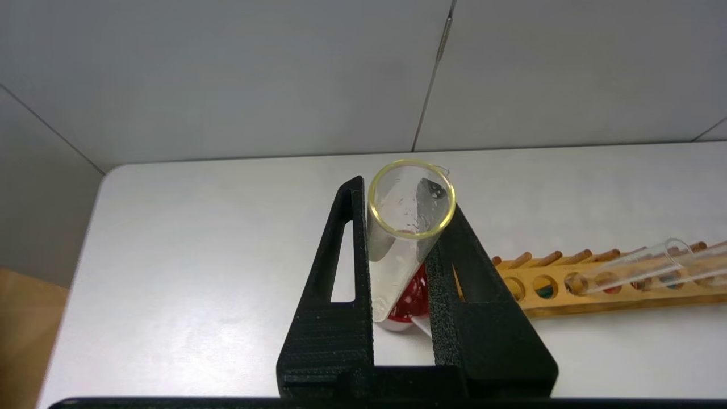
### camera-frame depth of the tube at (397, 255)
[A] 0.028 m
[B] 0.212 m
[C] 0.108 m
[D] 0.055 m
C

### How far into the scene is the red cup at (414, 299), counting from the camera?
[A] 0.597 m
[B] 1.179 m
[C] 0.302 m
C

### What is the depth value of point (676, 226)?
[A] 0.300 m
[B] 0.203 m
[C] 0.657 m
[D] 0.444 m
D

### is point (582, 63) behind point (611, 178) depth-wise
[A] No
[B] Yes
A

